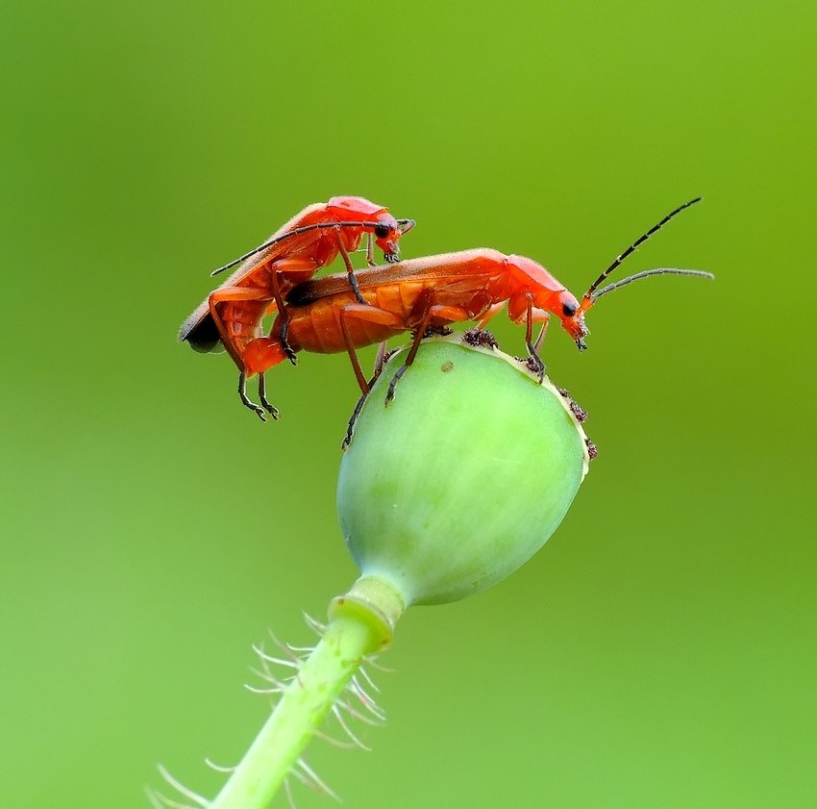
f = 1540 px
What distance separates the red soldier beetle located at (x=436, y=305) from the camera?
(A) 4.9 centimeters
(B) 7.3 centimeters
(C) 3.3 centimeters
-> A
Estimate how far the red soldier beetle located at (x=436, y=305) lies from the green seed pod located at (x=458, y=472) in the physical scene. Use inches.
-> 0.4 inches.
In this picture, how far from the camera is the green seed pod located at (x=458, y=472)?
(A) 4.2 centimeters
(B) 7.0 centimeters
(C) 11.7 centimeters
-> A
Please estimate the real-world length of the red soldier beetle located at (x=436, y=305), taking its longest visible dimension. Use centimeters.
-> 1.6 centimeters.
